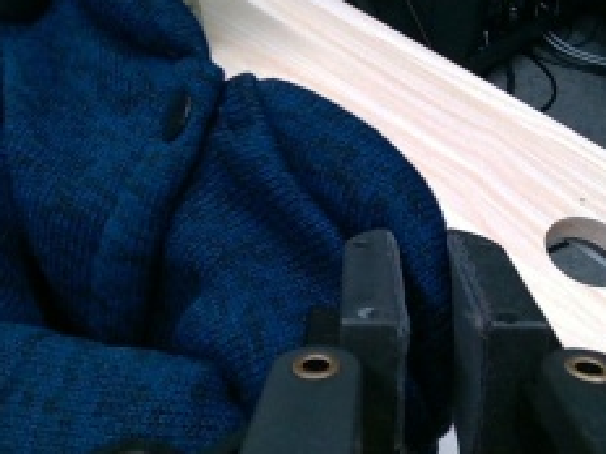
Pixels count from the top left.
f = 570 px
| the spot at pixel (x=207, y=126) distance from lens | 11.5 centimetres |
| the spot at pixel (x=518, y=251) to the spot at pixel (x=228, y=160) depth separation | 18.7 centimetres |
| the spot at pixel (x=557, y=168) distance to camera | 33.6 centimetres |
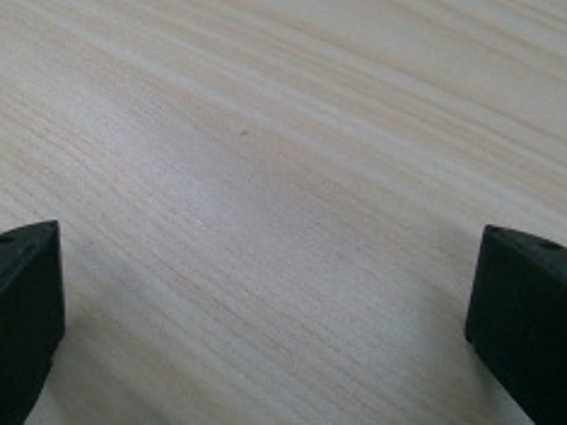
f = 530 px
| the spot at pixel (x=153, y=402) distance from lens | 9.6 centimetres |
| the spot at pixel (x=3, y=27) distance to camera | 13.7 centimetres |
